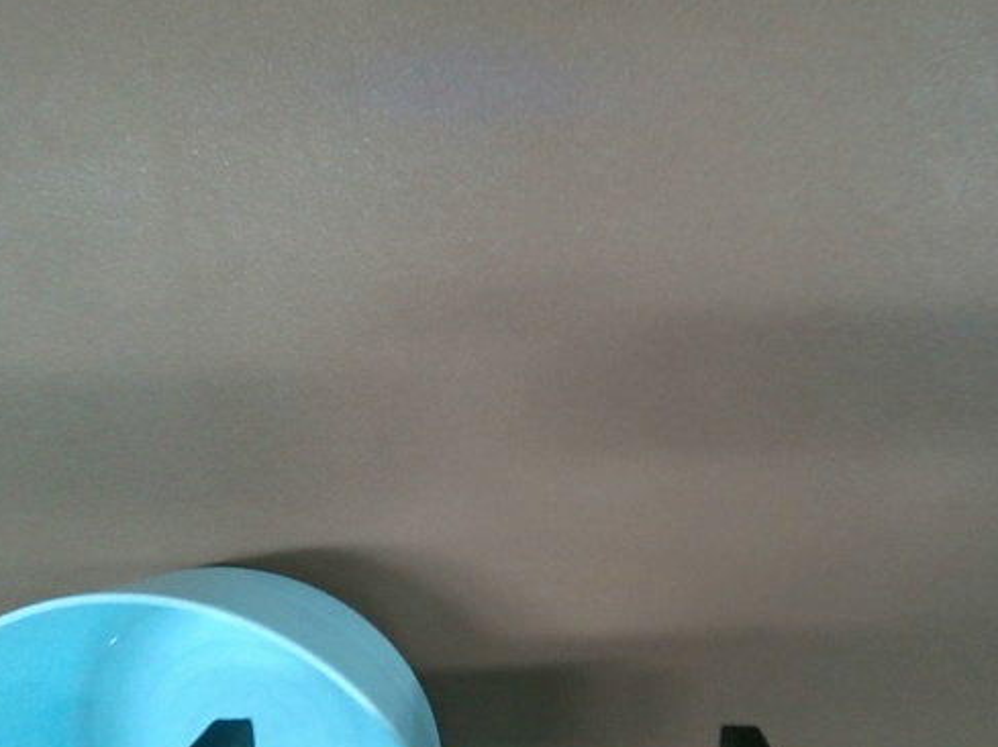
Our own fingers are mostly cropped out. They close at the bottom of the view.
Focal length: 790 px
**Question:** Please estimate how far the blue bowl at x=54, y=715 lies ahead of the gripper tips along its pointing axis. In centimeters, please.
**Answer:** ~2 cm

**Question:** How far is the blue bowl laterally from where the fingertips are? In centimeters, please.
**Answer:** 10 cm to the left

